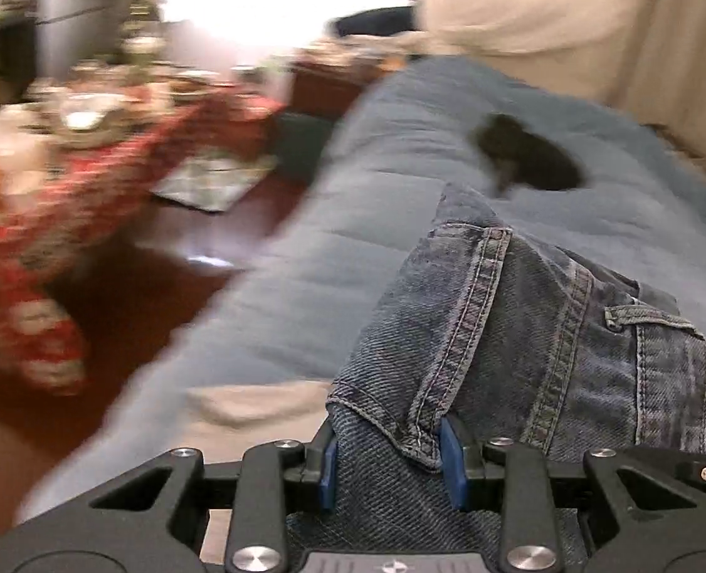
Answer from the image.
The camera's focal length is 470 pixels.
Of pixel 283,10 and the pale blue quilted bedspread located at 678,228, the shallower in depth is the pale blue quilted bedspread located at 678,228.
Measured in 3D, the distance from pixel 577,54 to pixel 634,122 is 0.38m.
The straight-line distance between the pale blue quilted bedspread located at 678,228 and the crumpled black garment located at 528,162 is 0.44m.
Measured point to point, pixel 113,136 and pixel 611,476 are 1.18m apart.
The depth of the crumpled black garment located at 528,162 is 1.13m.
